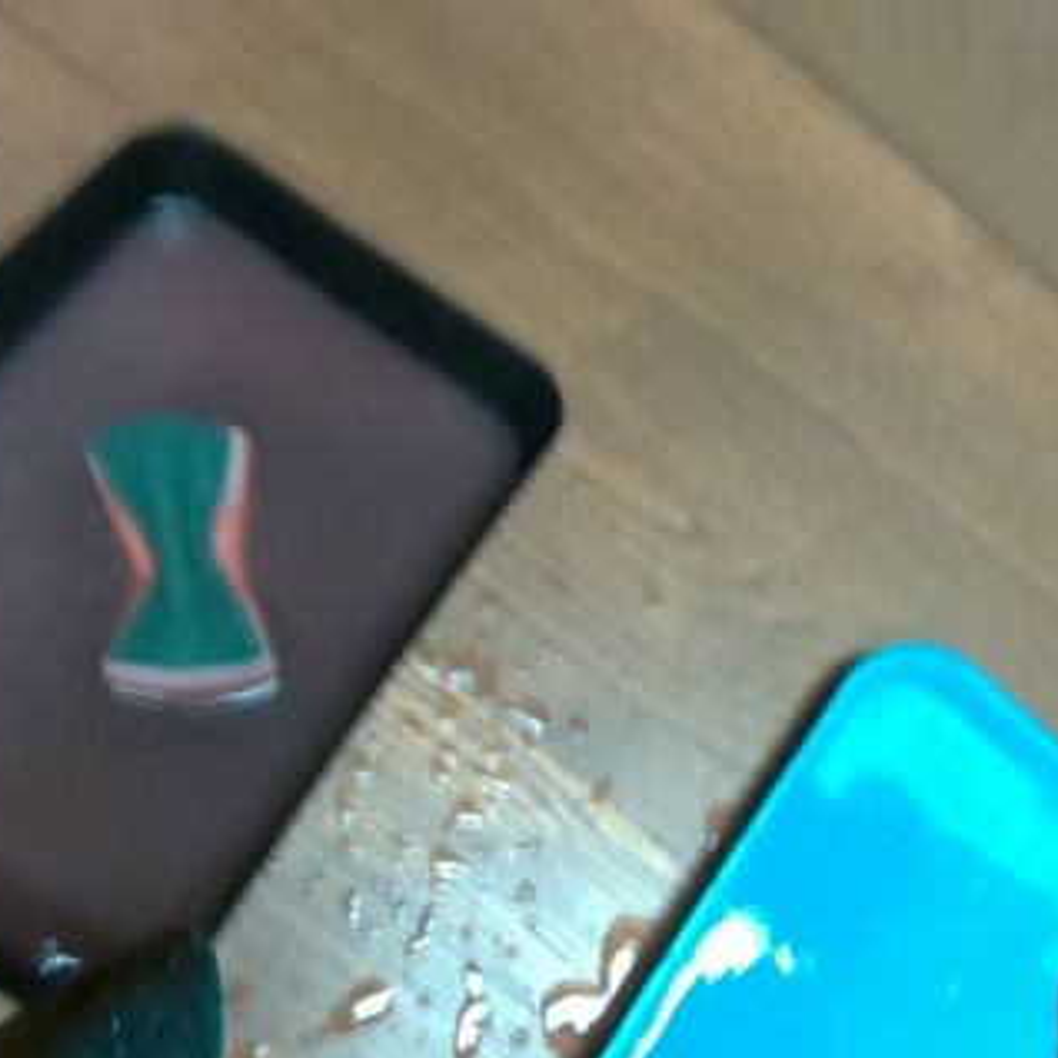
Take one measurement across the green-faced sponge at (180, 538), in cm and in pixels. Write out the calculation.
Physical size ≈ 9.5 cm
Opposite edges: (171, 421), (193, 703)
Size in pixels = √((193 − 171)² + (703 − 421)²) = 283 px
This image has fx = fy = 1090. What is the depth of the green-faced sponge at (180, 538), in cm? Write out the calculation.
Distance = focal length × physical size ÷ size in pixels = 1090 × 9.5 ÷ 283 = 36.6 cm
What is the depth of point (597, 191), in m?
0.50
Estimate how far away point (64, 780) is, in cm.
35.0
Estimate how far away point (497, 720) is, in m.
0.41
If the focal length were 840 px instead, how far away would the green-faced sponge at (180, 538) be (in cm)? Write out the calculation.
Distance = focal length × physical size ÷ size in pixels = 840 × 9.5 ÷ 283 = 28.2 cm
